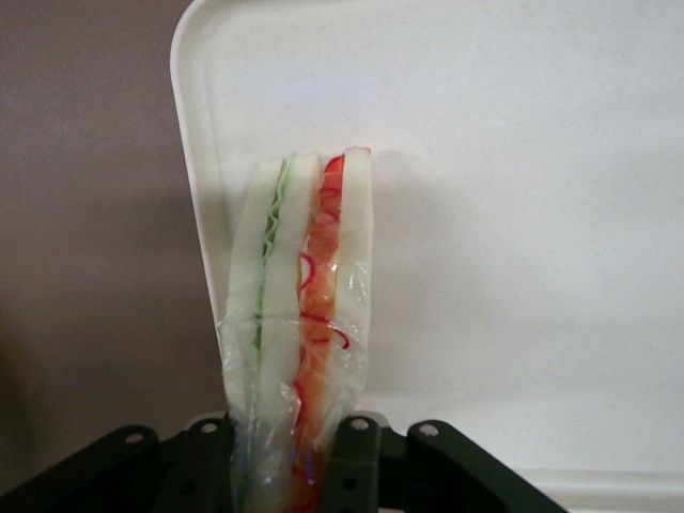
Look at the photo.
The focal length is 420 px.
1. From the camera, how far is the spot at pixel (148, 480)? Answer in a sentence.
From where the picture was taken, the spot at pixel (148, 480) is about 8.7 centimeters away.
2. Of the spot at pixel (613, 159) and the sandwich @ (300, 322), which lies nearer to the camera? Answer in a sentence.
Of the spot at pixel (613, 159) and the sandwich @ (300, 322), the shallower in depth is the sandwich @ (300, 322).
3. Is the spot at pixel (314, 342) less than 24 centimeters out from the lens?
Yep
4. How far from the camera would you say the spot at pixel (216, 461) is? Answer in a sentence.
Seen from the camera, the spot at pixel (216, 461) lies at a depth of 10.1 centimeters.
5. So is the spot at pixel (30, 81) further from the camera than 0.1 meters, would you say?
Yep
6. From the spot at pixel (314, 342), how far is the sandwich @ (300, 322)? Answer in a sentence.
The 3D distance between the spot at pixel (314, 342) and the sandwich @ (300, 322) comes to 0.9 centimeters.
